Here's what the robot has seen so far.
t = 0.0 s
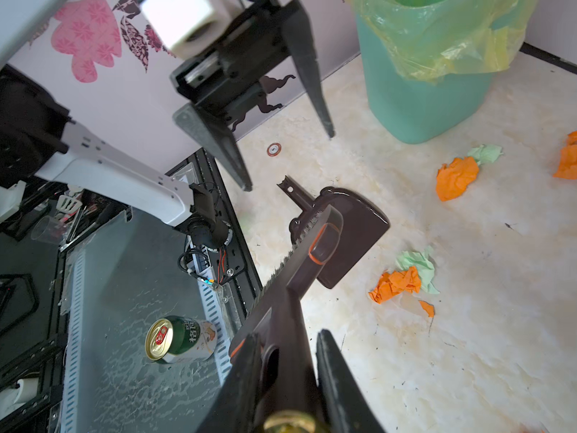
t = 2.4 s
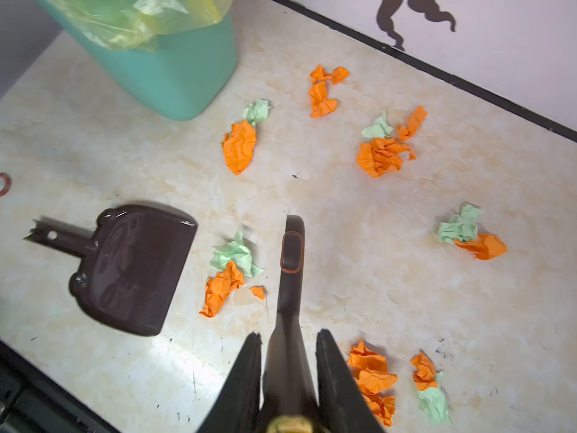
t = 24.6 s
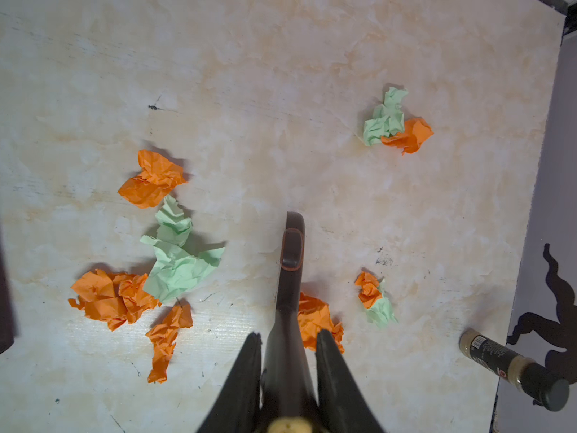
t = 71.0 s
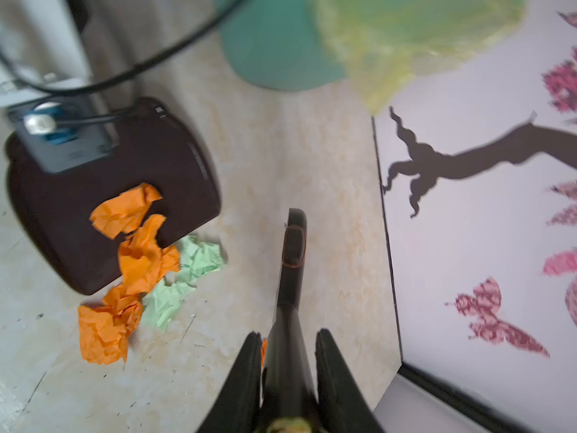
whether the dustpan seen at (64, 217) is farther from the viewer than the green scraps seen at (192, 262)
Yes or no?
no
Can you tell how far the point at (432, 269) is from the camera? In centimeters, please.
62.4cm
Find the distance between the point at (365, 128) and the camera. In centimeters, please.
52.4cm
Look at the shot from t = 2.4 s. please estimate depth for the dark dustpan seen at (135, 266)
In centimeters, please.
37.3cm
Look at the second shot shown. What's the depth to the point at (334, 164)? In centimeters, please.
41.1cm
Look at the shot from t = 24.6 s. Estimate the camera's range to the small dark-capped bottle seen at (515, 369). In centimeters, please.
31.3cm
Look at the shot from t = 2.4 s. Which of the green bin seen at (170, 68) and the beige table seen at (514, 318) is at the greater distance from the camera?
the beige table
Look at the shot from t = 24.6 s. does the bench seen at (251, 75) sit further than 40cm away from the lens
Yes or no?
no
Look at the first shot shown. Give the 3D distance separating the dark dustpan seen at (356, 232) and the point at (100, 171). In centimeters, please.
41.2cm
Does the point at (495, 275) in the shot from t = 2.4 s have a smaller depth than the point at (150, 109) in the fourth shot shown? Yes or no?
no
